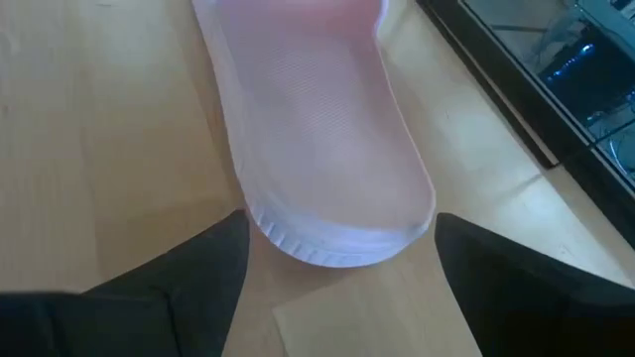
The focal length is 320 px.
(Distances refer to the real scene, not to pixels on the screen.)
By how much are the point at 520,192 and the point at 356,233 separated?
0.14 meters

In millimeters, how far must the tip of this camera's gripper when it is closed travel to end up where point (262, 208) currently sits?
37

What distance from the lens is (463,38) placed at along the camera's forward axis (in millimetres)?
291

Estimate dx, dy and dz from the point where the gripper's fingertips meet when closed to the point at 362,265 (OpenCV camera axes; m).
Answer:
(0.009, 0.019, 0.029)

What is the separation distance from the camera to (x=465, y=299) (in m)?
0.09

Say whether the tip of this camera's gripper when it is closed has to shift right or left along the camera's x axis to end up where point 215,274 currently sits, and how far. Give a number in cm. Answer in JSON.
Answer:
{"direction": "left", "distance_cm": 3.4}

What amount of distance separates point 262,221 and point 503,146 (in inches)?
7.47

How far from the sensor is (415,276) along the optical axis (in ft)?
0.48

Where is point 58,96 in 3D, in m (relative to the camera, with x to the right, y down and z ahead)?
(-0.104, -0.032, 0.128)

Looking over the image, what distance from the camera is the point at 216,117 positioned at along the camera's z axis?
15.2 cm

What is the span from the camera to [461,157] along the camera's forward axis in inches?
8.05

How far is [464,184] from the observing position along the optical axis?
19.1 cm

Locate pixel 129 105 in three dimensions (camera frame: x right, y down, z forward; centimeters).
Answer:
(-8.1, -3.0, 13.8)

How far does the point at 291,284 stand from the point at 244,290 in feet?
0.06

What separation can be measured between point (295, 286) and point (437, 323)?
0.210ft

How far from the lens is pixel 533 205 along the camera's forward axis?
0.20m

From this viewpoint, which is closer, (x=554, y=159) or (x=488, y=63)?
(x=554, y=159)

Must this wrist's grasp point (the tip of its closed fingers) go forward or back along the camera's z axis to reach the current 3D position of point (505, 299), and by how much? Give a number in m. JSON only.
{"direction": "back", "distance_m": 0.033}

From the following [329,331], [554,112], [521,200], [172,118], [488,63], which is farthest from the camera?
[488,63]

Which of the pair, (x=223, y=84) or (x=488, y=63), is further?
(x=488, y=63)

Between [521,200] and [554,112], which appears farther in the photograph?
[554,112]

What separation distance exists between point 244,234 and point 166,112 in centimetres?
7.9

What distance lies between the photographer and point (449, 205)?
0.18m

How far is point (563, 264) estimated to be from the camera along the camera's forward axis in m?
0.07

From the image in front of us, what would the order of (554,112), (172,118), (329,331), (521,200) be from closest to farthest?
(329,331) < (172,118) < (521,200) < (554,112)

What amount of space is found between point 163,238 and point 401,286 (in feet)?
0.32

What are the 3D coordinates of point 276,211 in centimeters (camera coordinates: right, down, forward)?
(-1.6, 1.4, 12.5)
